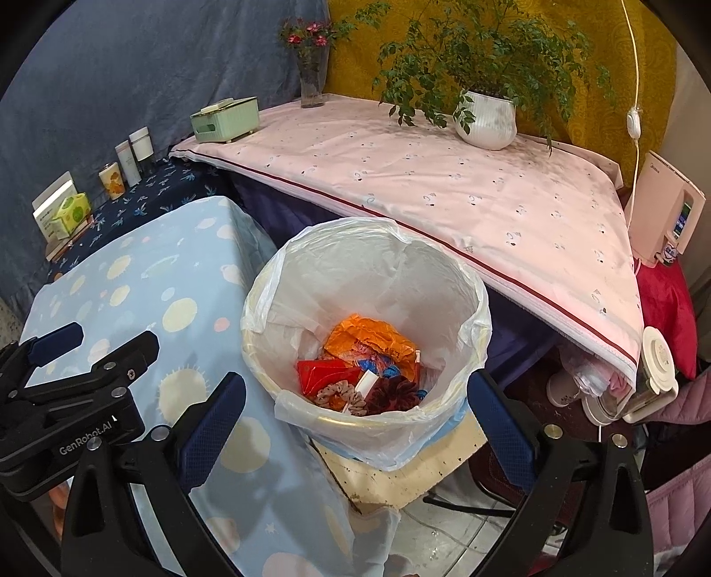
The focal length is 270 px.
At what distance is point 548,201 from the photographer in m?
0.374

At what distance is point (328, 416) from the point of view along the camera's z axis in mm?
190

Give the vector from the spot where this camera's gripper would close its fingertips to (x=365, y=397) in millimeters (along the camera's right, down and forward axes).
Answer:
(10, 104, 242)

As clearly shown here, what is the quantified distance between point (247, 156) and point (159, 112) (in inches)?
26.53

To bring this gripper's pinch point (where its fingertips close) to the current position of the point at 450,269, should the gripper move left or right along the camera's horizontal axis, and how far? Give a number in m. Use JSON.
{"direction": "right", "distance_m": 0.105}

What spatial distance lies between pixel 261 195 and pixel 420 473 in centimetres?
82.9

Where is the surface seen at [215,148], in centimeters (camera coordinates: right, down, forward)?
(-37.7, -39.8, 58.3)

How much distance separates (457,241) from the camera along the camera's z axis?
293 mm

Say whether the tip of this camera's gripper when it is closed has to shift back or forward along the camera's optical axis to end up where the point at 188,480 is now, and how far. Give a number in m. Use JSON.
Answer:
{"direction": "back", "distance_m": 0.074}

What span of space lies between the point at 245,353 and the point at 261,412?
0.054 meters

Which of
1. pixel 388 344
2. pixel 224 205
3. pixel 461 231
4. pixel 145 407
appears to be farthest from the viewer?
pixel 224 205

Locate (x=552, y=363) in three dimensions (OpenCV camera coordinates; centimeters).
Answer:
(42.8, 14.3, 48.2)

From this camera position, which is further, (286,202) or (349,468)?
(286,202)

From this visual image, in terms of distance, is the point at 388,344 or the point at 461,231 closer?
the point at 461,231

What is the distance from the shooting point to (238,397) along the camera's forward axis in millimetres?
99

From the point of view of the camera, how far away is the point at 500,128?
46.5 centimetres

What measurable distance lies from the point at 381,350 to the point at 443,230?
20.7 cm

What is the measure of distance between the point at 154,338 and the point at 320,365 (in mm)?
263

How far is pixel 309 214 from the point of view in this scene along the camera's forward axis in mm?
699

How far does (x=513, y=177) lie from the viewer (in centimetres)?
42.6

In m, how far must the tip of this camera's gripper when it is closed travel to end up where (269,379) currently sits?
0.113

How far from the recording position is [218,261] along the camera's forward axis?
0.338m

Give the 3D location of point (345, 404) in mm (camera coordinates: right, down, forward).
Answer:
(-17, 148, 364)

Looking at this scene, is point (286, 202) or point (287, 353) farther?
point (286, 202)

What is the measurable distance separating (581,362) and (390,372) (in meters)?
0.275

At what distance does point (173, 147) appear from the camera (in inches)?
31.44

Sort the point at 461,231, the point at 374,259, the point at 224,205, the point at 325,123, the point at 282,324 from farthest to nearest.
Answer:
the point at 325,123
the point at 224,205
the point at 374,259
the point at 282,324
the point at 461,231
